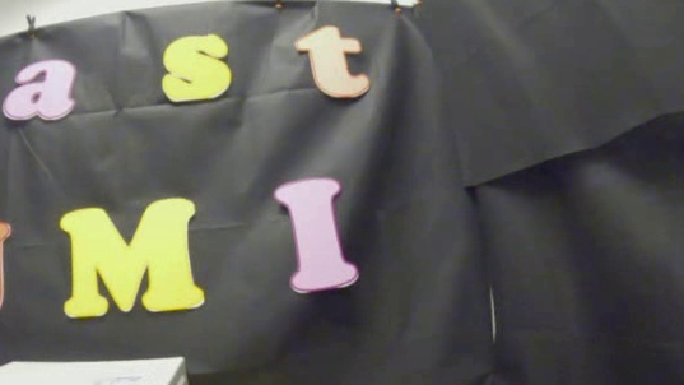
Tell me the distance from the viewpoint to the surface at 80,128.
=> 93.2 centimetres
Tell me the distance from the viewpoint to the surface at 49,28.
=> 96.3 centimetres
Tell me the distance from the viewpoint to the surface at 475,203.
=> 115.5 centimetres
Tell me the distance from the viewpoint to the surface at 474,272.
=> 109.9 centimetres
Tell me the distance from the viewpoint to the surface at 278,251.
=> 98.1 centimetres
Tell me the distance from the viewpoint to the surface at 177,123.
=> 101.5 centimetres
